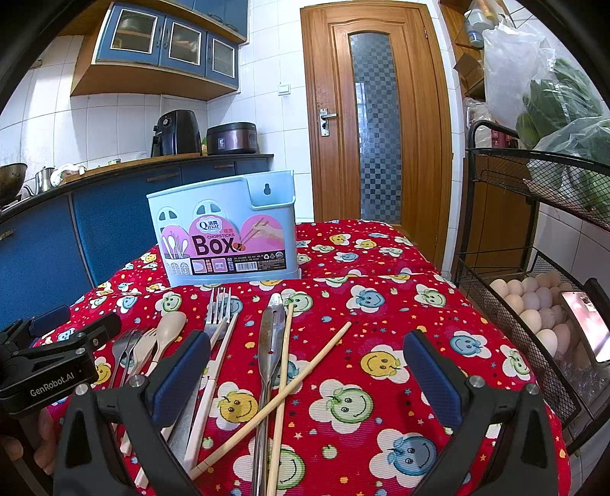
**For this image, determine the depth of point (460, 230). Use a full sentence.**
Looking through the camera, point (460, 230) is about 105.5 centimeters away.

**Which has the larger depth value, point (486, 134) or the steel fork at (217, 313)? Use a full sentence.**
Of point (486, 134) and the steel fork at (217, 313), the one sitting further away is point (486, 134).

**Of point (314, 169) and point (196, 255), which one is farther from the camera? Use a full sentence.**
Checking point (196, 255) against point (314, 169), the farther from the camera turns out to be point (314, 169).

